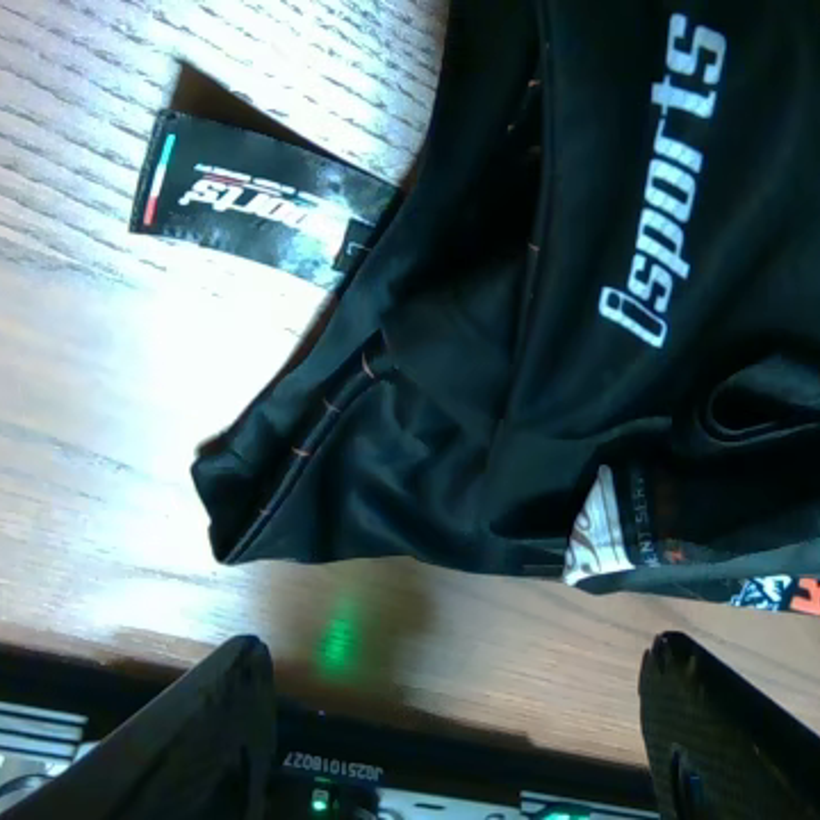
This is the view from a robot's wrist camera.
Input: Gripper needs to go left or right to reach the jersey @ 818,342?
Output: right
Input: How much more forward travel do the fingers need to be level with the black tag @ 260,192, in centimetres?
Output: 8.3
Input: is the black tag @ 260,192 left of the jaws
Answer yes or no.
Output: yes
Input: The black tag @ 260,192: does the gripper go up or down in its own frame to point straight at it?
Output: up
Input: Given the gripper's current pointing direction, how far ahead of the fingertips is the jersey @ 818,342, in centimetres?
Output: 7.6
